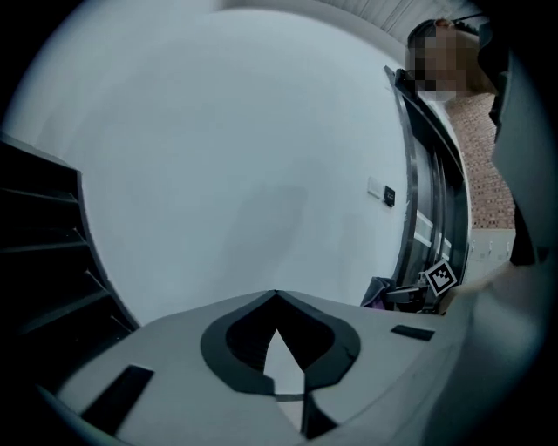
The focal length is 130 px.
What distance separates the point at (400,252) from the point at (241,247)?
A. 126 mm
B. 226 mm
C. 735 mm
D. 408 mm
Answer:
C. 735 mm
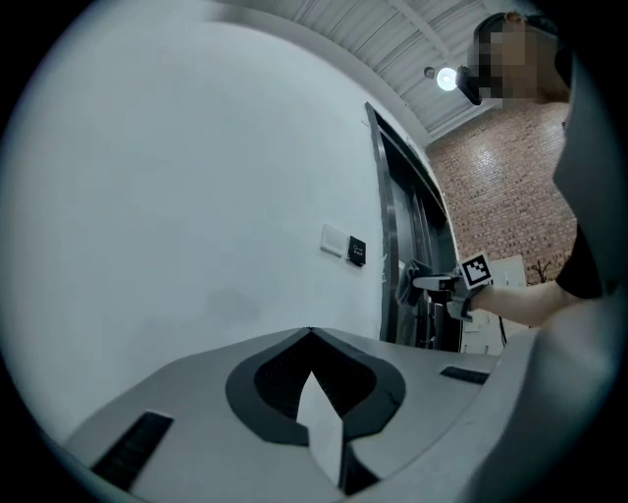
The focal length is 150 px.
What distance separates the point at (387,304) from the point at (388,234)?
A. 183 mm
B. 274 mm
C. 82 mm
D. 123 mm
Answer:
B. 274 mm
